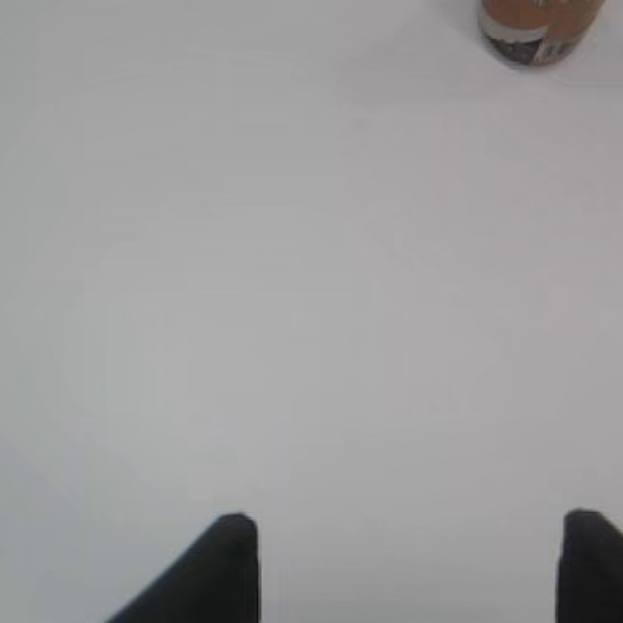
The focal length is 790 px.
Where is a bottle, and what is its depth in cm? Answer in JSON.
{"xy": [531, 33], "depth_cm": 37.7}
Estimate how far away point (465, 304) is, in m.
0.372
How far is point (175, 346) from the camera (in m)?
0.350
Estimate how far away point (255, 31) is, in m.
0.390
